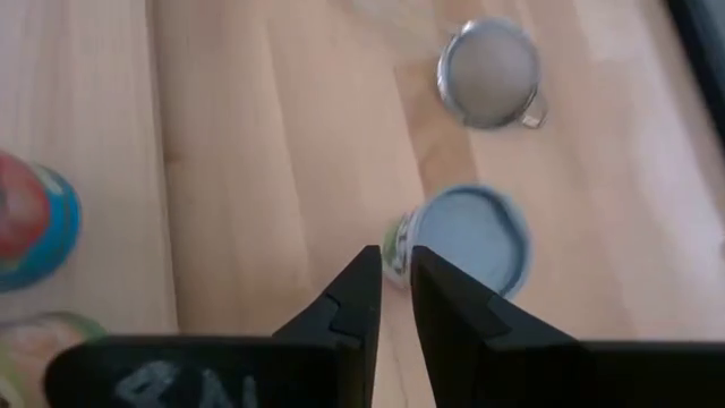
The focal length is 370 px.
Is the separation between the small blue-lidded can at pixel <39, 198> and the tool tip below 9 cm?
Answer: No
